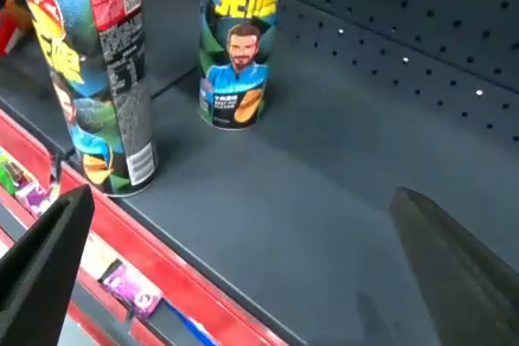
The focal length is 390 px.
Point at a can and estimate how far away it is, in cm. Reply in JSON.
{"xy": [237, 18], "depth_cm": 28.4}
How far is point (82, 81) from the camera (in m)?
0.229
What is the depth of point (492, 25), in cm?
32.5
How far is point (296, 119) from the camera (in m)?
0.389
